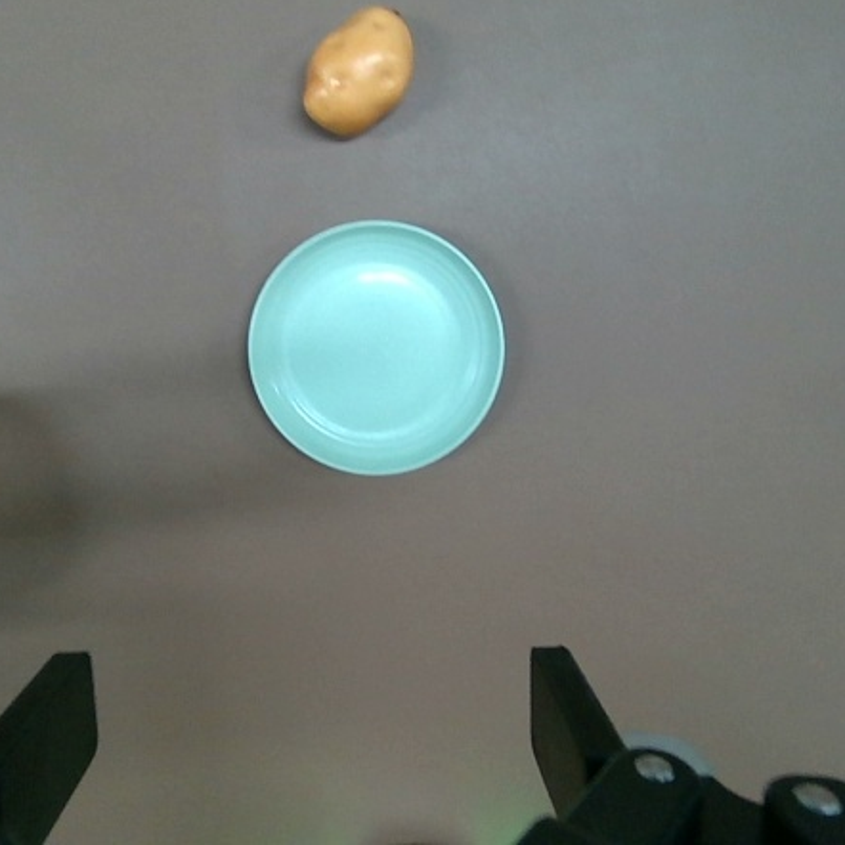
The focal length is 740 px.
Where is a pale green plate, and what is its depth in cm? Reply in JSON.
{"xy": [377, 346], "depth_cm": 58.7}
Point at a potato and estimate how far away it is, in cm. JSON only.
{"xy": [360, 71], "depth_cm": 50.7}
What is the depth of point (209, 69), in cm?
55.6
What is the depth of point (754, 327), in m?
0.593
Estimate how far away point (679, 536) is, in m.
0.626
